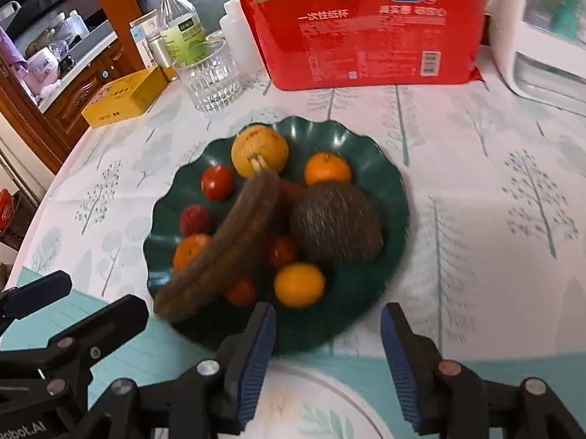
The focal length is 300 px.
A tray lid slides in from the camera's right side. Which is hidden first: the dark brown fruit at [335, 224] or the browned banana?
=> the dark brown fruit
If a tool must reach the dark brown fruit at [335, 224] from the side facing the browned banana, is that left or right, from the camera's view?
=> left
